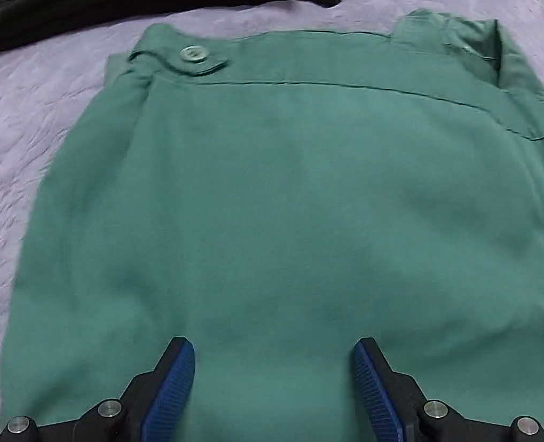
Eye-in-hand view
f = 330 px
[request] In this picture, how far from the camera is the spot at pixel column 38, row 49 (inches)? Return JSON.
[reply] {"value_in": 9.1}
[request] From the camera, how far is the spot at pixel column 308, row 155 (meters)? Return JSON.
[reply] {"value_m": 0.142}
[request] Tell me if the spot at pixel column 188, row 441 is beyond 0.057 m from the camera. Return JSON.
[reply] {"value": true}
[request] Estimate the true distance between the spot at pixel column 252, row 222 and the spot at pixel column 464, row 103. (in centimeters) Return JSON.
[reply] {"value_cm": 14.8}
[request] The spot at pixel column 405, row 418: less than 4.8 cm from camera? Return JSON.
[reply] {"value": false}
